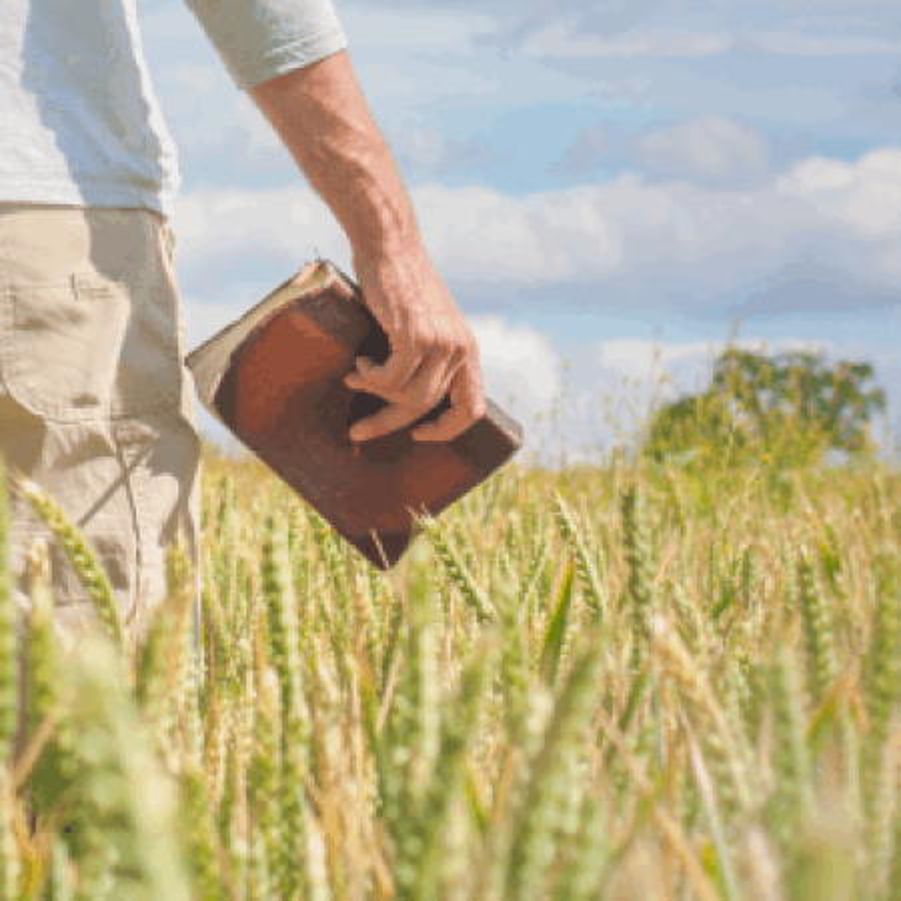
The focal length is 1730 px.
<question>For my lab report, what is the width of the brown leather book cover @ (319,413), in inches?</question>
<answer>5.1 inches</answer>
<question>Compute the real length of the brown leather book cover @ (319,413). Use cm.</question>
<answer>21.0 centimeters</answer>
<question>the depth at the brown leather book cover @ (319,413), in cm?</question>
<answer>131.6 centimeters</answer>
